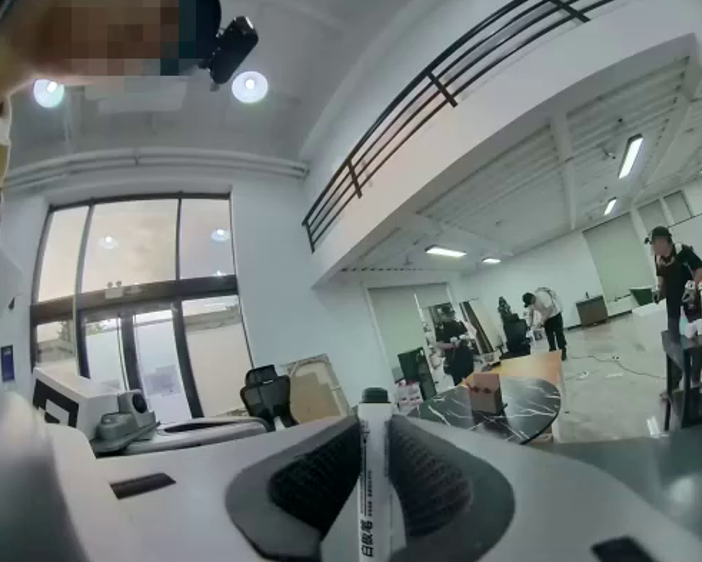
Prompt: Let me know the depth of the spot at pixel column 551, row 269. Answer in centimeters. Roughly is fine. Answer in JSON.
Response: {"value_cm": 472}

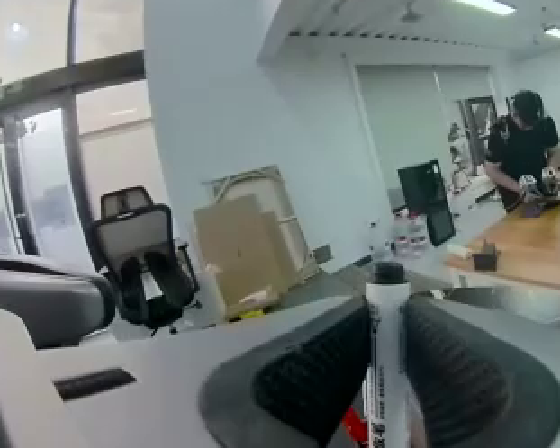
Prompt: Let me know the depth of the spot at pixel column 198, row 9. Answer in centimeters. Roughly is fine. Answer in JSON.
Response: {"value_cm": 276}

